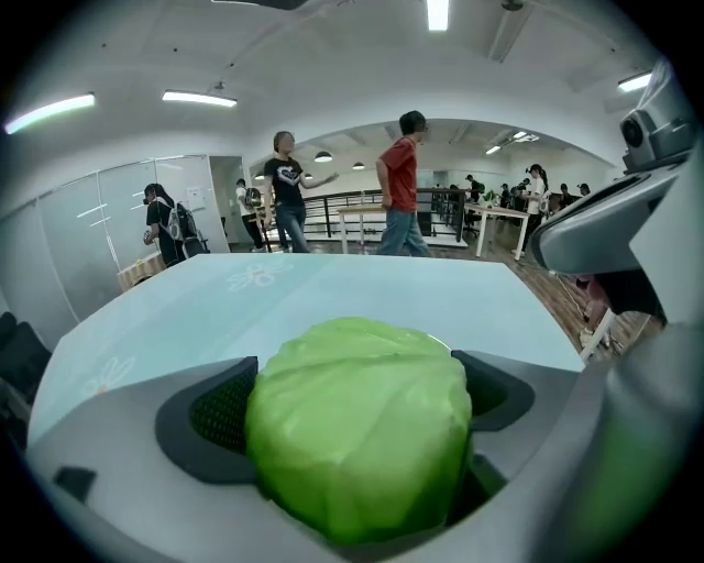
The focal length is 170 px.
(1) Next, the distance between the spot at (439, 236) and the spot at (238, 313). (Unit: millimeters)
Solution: 3301 mm
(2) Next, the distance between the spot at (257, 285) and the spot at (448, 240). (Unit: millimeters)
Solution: 3137 mm
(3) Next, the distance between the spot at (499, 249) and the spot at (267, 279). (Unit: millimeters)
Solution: 3470 mm
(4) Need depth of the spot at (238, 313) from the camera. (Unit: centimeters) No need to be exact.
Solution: 24 cm
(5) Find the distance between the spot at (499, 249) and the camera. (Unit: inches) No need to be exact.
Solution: 93 in
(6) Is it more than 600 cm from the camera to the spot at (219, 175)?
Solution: No
